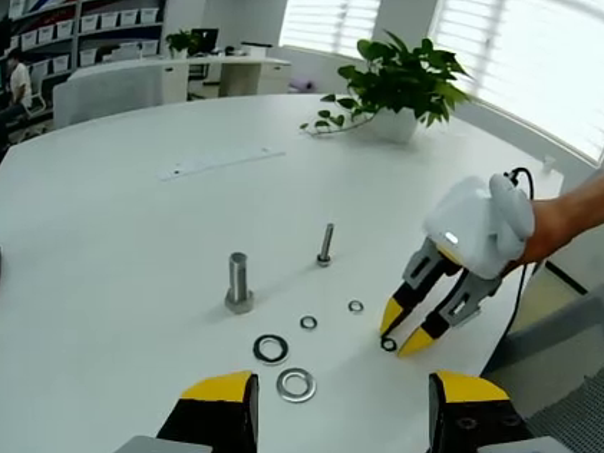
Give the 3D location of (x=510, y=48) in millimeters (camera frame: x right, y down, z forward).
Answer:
(1707, -1579, 1806)

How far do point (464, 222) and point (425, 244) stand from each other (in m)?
0.081

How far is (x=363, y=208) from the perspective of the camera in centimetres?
53.3

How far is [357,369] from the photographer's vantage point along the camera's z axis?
270mm

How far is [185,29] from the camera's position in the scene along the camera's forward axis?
4275 millimetres

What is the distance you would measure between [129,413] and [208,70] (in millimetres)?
4801

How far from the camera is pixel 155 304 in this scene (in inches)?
11.77

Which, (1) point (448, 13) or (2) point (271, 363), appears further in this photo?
(1) point (448, 13)

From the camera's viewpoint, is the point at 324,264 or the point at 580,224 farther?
the point at 324,264

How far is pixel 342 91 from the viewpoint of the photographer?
11.176 feet

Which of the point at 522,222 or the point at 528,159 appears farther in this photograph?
the point at 528,159

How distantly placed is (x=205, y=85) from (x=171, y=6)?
187.3cm

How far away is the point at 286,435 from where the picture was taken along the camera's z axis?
0.207 meters

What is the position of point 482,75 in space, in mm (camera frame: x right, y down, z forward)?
(1544, -1376, 2093)

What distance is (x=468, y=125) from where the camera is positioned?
1.723 m

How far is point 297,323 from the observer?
1.016 feet

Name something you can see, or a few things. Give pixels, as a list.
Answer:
- mesh chair [565,367]

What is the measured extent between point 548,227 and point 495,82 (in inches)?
104.24
